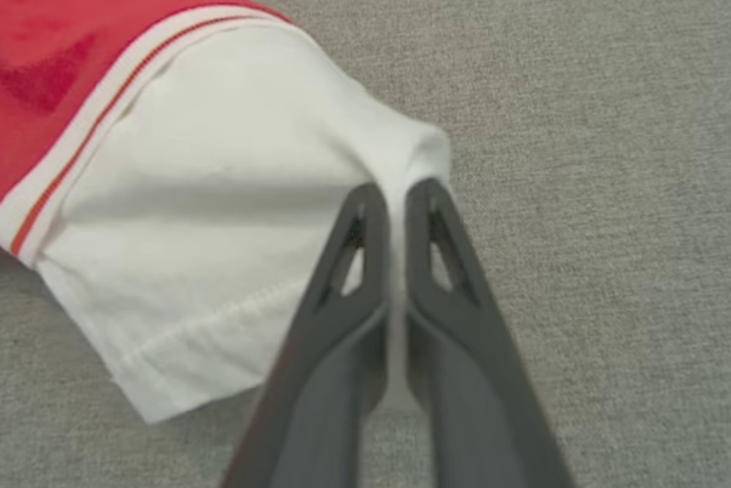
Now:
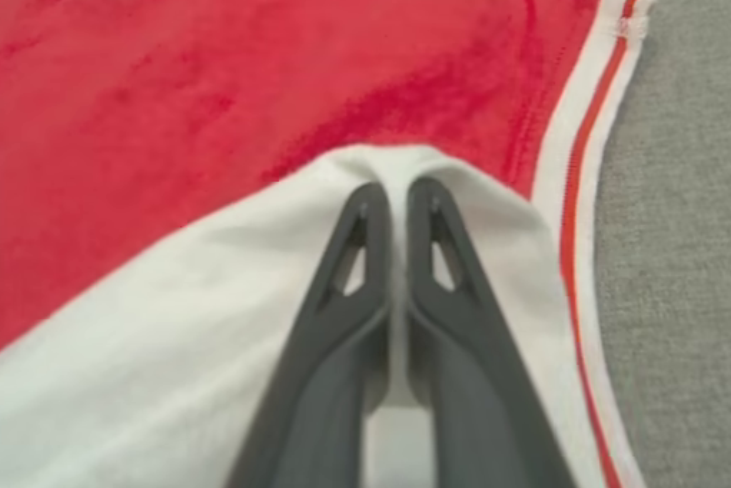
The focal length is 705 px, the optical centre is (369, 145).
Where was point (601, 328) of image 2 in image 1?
hidden
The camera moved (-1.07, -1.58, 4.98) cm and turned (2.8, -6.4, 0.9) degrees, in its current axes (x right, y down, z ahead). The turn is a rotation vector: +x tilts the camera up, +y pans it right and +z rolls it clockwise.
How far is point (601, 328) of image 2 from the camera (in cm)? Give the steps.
Match in image 1: hidden, so can't triangulate
Estimated depth ≈ 15.7 cm
